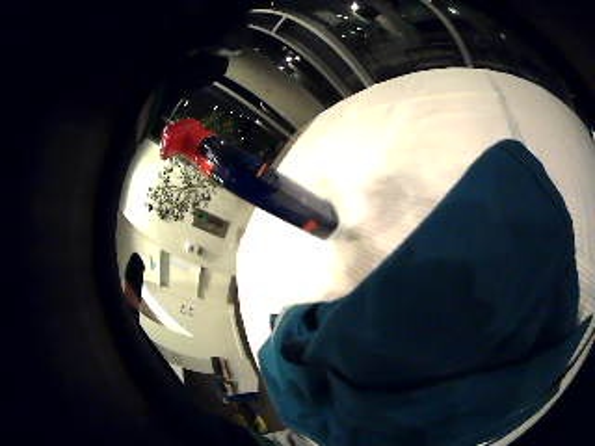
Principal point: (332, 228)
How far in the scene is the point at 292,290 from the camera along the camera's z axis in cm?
19.8

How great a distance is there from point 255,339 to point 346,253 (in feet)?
0.94

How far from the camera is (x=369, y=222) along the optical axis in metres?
0.15

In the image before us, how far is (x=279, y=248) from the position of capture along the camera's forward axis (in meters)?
0.28

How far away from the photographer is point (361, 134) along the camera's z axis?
239 millimetres

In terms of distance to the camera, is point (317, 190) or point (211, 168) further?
point (317, 190)

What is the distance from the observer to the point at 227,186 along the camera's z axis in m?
0.11

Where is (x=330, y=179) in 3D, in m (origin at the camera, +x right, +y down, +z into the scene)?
(-0.005, -0.088, 0.247)

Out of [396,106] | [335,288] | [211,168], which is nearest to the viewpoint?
[211,168]

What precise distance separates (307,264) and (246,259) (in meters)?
0.38

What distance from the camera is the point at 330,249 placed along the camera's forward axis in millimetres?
178

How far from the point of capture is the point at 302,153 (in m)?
0.46

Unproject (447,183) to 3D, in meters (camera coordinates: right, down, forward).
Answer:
(0.107, -0.042, 0.104)

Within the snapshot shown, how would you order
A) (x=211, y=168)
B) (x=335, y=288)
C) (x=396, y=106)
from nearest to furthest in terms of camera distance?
(x=211, y=168) → (x=335, y=288) → (x=396, y=106)

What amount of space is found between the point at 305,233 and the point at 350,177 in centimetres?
11.5

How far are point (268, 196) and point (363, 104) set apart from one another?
0.39 metres

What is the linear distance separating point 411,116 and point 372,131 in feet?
0.25

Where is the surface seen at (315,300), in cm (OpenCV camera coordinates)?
(-2.2, 9.0, 16.2)

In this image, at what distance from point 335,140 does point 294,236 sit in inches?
9.80

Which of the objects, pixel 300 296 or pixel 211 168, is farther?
pixel 300 296

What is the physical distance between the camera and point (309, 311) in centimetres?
11.7

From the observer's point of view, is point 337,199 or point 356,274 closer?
point 356,274

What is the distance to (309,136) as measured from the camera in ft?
1.66
